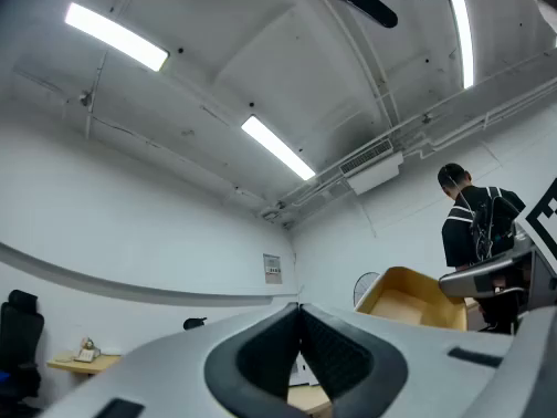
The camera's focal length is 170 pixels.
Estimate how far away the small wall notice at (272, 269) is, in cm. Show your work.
Actual size ≈ 58.0 cm
Edge pixels: (271, 254), (274, 284)
Apparent size = sqrt((274 - 271)^2 + (284 - 254)^2) = 30 px
Distance = focal length * actual size / apparent size = 170 * 58.0 / 30 = 328.7 cm
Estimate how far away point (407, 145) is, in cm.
233.2
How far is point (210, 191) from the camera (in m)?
2.625
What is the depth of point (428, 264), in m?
2.203
